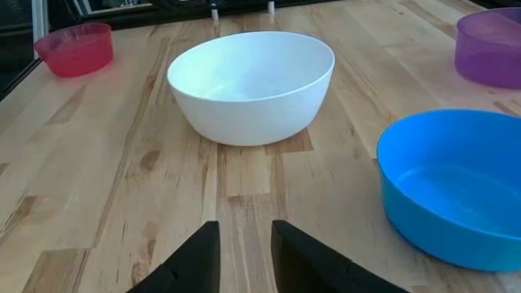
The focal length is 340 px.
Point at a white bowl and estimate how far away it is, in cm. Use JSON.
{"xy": [249, 80], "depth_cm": 39.8}
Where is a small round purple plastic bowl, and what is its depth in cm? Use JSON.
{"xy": [499, 33], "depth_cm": 39.3}
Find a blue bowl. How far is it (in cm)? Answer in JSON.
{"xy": [461, 159], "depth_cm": 25.6}
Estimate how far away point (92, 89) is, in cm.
48.0
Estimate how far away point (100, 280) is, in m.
0.232
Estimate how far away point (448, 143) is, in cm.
25.4
